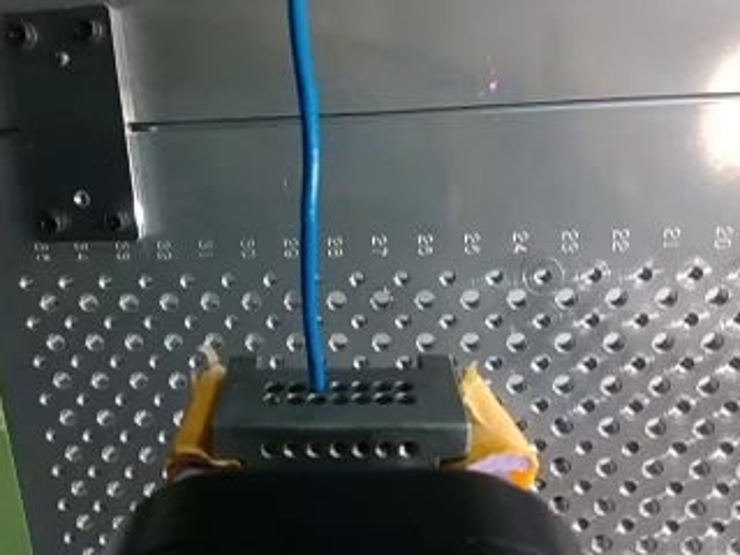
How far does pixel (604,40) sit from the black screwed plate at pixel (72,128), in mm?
224 mm

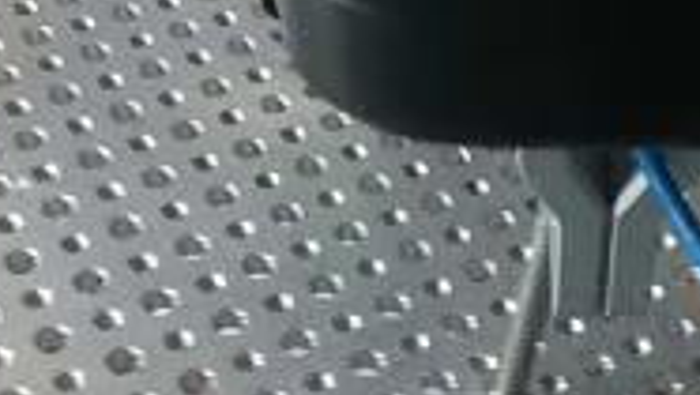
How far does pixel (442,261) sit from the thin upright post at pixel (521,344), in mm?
62 mm

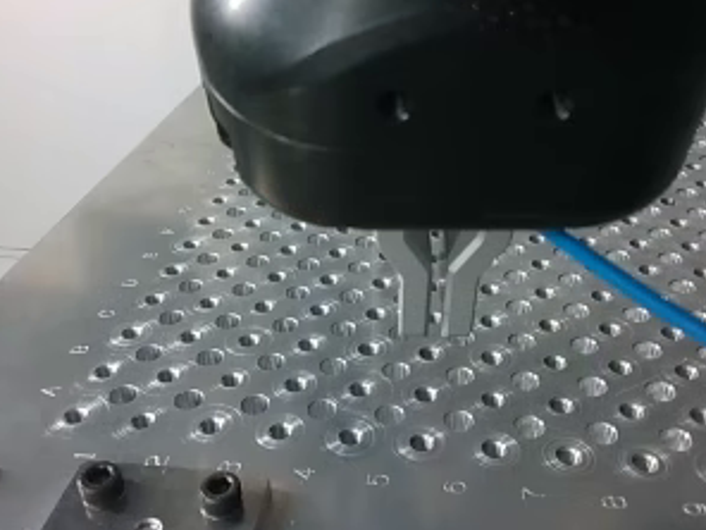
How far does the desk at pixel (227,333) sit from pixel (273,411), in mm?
43 mm

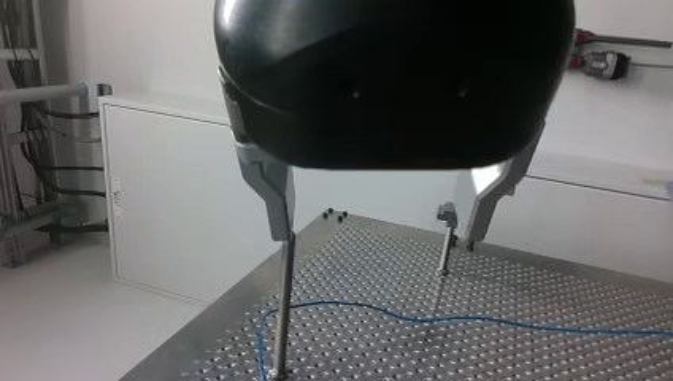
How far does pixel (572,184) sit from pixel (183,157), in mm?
1158 mm

